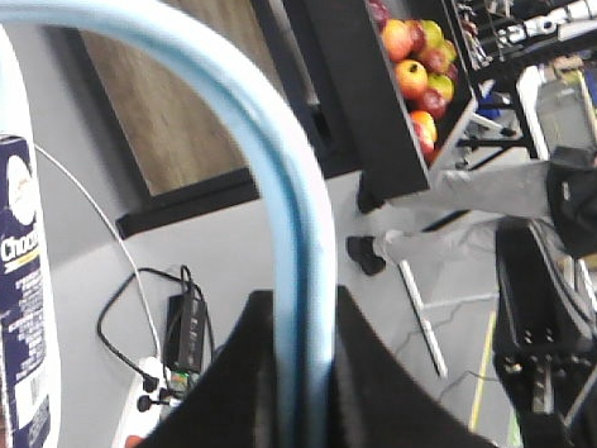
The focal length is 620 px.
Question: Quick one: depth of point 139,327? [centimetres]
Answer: ~139.7cm

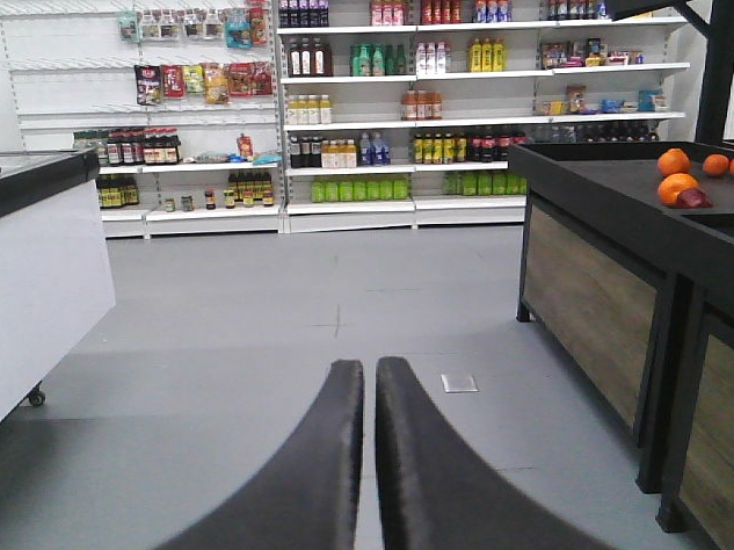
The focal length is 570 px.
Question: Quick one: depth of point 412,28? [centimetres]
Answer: ~373.5cm

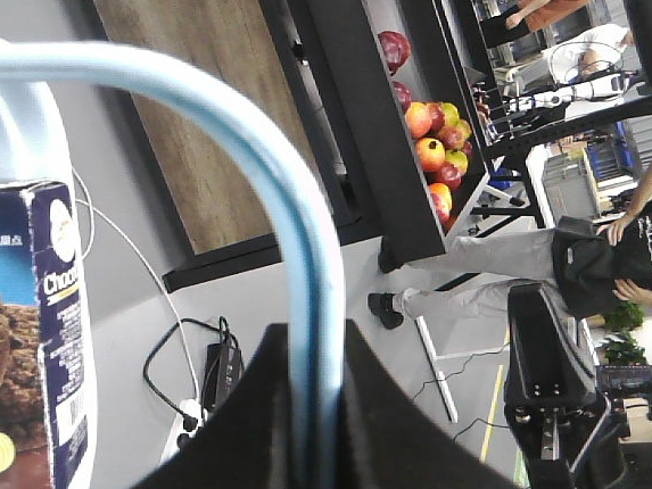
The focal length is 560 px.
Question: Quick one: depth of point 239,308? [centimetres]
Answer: ~164.4cm

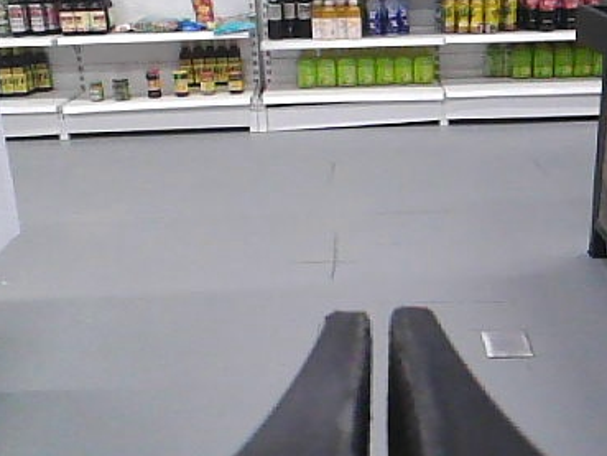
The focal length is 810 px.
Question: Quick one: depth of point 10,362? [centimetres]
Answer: ~209.4cm

